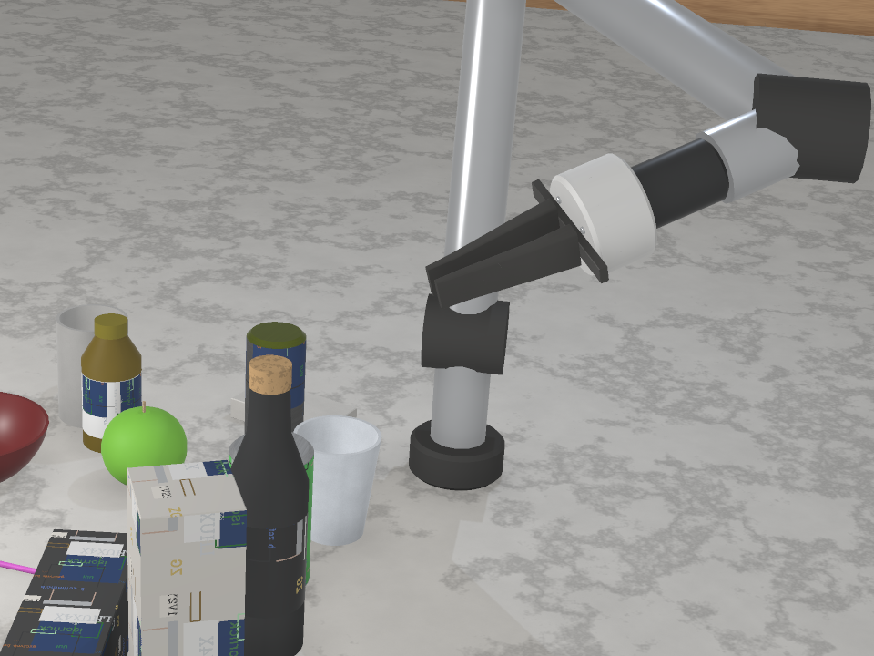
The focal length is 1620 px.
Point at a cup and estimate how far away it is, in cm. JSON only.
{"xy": [340, 476], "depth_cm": 133.1}
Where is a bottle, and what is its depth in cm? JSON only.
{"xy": [272, 514], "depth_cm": 115.4}
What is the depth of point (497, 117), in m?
1.401
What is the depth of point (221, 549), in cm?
105.9
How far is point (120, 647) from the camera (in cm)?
116.9
